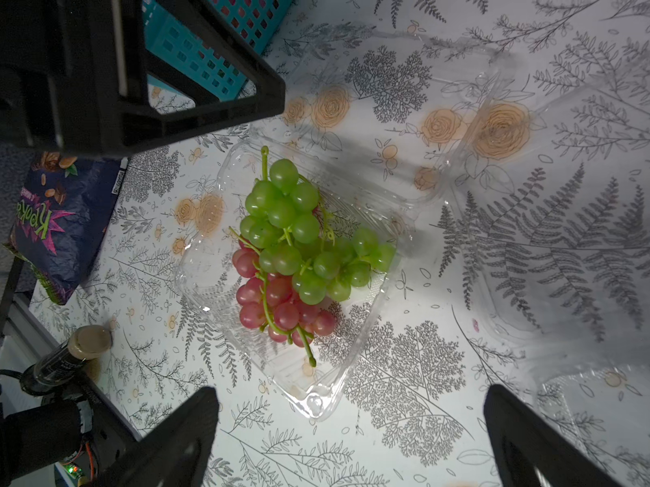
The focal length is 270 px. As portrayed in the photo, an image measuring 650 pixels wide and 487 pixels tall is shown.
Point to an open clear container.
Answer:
(207, 269)

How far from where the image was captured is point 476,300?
0.591ft

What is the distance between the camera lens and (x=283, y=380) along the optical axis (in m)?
0.25

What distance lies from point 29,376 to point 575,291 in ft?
1.88

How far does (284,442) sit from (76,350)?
278 millimetres

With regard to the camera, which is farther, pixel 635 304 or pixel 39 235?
pixel 39 235

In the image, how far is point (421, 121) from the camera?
21.6 cm

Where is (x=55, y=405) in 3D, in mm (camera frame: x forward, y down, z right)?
(354, 181, -321)

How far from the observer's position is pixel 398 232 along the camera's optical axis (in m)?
0.21

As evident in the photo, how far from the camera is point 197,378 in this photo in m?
0.29

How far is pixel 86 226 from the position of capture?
39.7cm

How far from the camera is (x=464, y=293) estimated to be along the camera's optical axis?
18.4 cm

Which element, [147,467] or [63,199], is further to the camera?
[63,199]

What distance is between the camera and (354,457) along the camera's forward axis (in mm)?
207

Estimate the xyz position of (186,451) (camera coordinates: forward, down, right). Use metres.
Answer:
(0.085, 0.058, -0.041)

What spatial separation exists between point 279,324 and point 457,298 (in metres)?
0.13

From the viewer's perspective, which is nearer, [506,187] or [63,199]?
[506,187]

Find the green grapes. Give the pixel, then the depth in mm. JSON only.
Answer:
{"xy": [298, 228], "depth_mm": 179}

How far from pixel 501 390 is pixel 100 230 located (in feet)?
1.63
